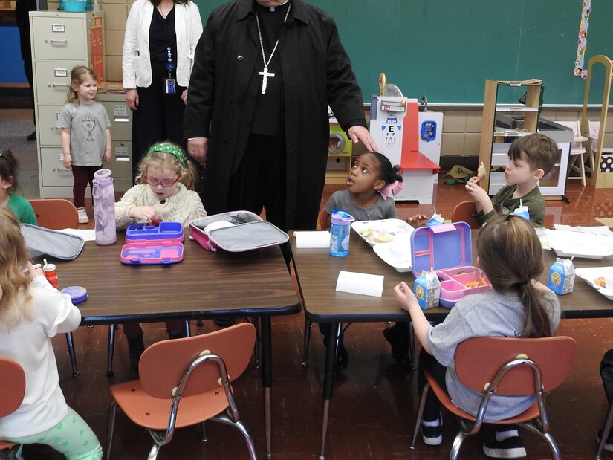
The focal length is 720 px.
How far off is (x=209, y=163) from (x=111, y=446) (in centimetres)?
139

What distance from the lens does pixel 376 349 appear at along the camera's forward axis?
11.1 feet

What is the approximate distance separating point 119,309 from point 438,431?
4.23 feet

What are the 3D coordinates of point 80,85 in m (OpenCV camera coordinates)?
(-1.47, -0.94, 4.62)

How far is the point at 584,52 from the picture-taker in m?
6.34

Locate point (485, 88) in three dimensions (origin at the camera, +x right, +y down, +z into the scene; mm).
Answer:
(1533, -1211, 6153)

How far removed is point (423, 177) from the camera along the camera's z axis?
569cm

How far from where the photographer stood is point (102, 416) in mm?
2770

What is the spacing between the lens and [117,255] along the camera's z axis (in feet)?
8.30

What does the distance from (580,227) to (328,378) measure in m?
1.27

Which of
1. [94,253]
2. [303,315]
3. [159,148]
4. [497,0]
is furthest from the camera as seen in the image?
[497,0]

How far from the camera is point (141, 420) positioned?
207 cm

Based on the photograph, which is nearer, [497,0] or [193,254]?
[193,254]

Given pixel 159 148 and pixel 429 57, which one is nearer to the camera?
pixel 159 148

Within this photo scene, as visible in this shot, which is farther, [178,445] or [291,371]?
[291,371]

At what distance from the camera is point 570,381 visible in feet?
10.3

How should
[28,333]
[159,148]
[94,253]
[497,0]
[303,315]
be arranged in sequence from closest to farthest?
[28,333] → [94,253] → [159,148] → [303,315] → [497,0]

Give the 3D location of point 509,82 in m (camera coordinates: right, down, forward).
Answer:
(1.61, -1.17, 5.72)

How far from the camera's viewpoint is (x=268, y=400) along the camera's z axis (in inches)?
95.6

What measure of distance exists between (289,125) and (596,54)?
4.21m

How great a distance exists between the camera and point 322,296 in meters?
2.28

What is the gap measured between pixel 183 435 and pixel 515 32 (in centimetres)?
490

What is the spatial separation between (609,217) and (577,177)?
3.33ft
